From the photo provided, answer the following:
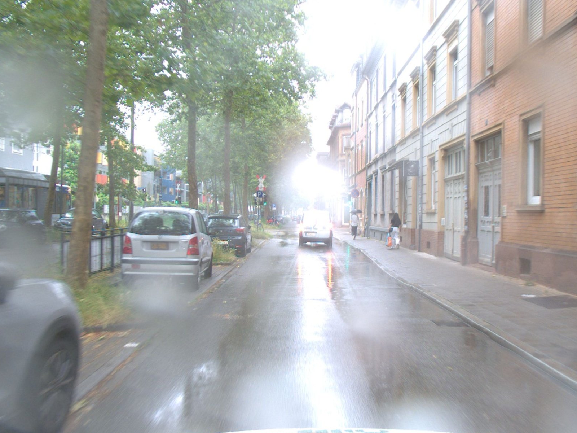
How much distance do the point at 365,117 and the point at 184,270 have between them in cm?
3302

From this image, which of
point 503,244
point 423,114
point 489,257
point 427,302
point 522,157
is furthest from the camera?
point 423,114

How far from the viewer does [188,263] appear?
1133cm

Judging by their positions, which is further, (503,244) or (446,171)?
(446,171)

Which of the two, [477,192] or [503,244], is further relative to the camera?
[477,192]

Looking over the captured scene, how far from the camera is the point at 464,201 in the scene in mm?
18044

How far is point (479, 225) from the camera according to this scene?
53.8 ft

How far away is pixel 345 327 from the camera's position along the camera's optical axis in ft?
26.2

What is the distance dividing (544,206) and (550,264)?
1.14m

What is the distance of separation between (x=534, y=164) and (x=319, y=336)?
24.3 feet

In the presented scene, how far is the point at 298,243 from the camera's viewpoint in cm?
2963

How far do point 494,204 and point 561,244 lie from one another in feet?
14.4

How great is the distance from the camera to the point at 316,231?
1162 inches

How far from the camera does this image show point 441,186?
2022cm

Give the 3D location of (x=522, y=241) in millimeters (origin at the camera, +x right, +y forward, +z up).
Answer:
(5248, 12856, -525)

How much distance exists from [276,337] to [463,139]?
12.1 m

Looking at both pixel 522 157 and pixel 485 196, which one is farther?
pixel 485 196

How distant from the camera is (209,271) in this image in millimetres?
13738

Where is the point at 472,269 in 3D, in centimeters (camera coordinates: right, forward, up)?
(488, 1524, -134)

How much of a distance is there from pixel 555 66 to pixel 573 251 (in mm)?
3515

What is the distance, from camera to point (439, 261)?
1857cm

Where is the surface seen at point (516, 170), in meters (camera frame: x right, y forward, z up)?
(5.29, 13.31, 1.01)

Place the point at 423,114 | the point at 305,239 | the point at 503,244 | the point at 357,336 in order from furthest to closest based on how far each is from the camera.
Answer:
the point at 305,239 > the point at 423,114 > the point at 503,244 > the point at 357,336
